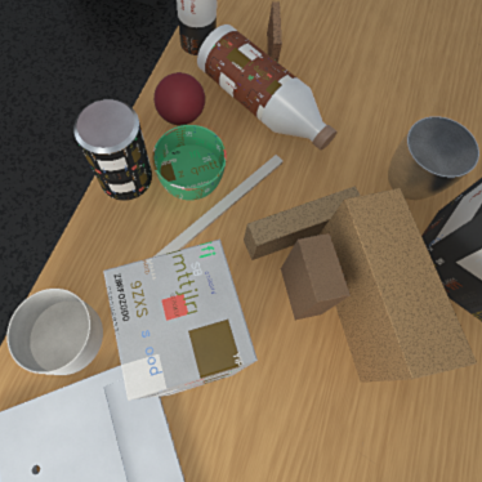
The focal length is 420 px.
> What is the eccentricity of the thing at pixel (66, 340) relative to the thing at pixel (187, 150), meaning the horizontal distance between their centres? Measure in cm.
24.0
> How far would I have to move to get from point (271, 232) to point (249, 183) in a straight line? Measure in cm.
9.7
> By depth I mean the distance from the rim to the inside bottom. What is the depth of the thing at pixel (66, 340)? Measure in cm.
5.3
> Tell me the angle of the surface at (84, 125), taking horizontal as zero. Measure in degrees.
2
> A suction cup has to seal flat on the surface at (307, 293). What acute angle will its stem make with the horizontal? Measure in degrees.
1
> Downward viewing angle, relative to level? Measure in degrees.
71
